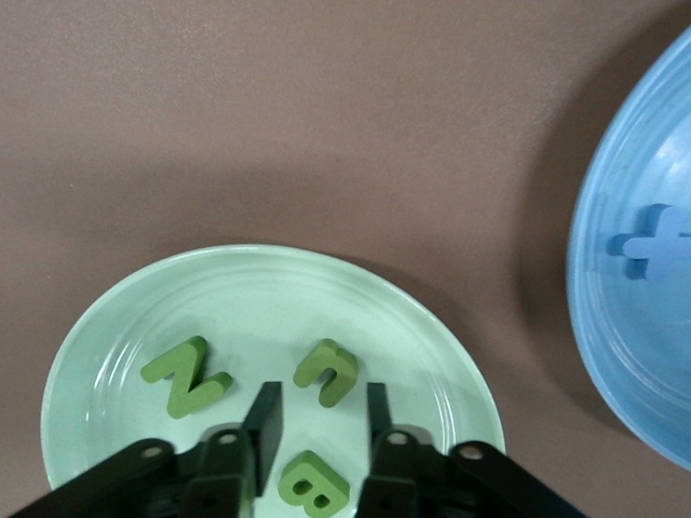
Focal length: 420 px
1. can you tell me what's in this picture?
a black two-fingered gripper is over a round dish holding small green shapes, with another dish holding a blue shape off to the side on a brown surface.
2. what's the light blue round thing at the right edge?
it's a blue plate or shallow dish, partly out of view.
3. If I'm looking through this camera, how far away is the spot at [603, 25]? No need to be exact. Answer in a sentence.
The camera is separated from the spot at [603, 25] by 15 cm.
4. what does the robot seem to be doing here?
sorting small foam pieces by colour
